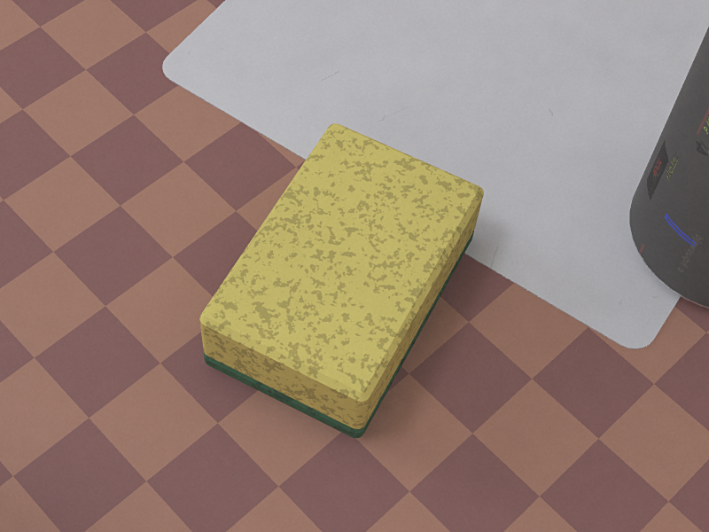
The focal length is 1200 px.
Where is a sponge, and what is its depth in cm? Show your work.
Pixel: (341, 278)
Opposite edges: (270, 396), (405, 153)
Apparent size = √((405 − 270)² + (396 − 153)²) = 278 px
Physical size ≈ 9.2 cm
Depth = focal length × physical size / apparent size = 1200 × 9.2 / 278 = 39.7 cm
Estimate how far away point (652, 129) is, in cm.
44.8
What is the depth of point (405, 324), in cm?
36.5
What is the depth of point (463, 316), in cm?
40.2
